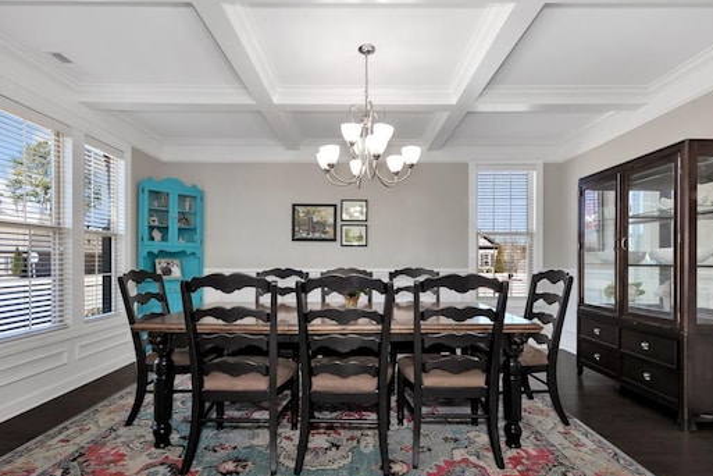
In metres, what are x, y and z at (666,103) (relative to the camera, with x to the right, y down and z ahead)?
(2.66, -1.14, 3.61)

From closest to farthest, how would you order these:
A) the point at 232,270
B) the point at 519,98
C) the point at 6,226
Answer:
the point at 6,226, the point at 519,98, the point at 232,270

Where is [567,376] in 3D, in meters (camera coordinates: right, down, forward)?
(2.03, 1.33, 3.90)

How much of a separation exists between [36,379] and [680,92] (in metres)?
5.63

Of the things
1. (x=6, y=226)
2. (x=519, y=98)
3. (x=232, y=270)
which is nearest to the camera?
(x=6, y=226)

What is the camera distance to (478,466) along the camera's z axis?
2.18 m

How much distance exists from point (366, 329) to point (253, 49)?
211cm

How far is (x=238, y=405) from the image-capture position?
310cm

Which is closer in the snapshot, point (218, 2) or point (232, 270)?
point (218, 2)

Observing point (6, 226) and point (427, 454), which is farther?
point (6, 226)

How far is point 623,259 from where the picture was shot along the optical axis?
343 cm

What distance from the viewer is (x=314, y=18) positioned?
2667 millimetres

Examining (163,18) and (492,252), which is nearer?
(163,18)

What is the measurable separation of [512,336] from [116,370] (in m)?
3.82

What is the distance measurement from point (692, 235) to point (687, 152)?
1.85ft

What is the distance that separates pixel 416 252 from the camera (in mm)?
5432

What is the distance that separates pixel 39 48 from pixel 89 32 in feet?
1.77

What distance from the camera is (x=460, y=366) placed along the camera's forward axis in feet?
7.09

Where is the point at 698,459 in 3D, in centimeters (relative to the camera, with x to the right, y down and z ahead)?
(194, 126, 228)

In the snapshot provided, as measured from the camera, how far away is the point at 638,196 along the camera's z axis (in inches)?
133

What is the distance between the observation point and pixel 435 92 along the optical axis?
3.76 meters

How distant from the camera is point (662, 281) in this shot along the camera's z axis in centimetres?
308

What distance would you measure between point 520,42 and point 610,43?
25.2 inches
